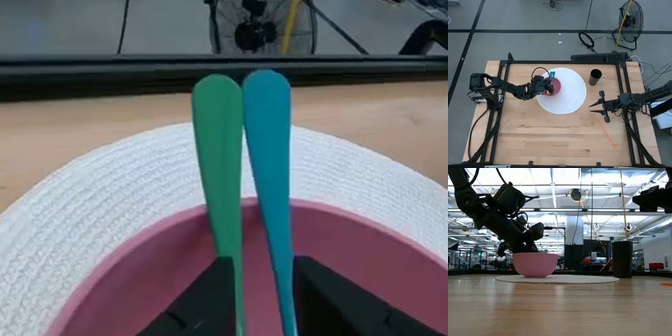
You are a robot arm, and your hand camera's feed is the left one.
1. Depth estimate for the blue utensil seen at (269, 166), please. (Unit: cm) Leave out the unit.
13
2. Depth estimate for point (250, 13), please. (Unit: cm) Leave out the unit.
174
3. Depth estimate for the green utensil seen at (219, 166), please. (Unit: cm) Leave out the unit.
13
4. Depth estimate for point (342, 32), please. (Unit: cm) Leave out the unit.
305
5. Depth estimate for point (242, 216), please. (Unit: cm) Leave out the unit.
14
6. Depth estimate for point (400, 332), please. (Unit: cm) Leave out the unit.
6
